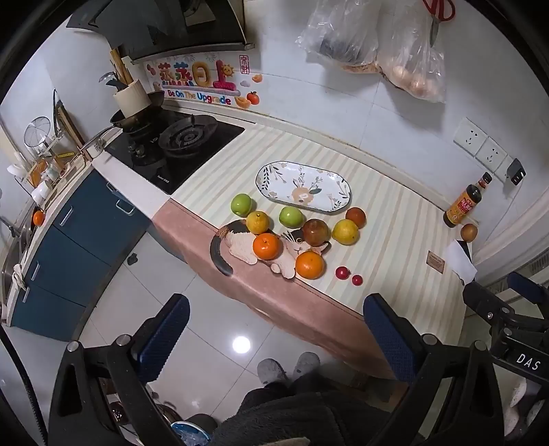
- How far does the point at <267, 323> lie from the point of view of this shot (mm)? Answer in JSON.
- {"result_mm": 1139}
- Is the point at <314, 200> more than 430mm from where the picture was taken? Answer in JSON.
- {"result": true}
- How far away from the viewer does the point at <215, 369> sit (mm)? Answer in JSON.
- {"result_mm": 996}
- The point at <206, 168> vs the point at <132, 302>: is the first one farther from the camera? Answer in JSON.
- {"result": false}
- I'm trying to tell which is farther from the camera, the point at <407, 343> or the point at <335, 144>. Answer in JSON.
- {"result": "point at <335, 144>"}
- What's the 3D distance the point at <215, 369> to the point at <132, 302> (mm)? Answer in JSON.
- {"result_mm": 738}
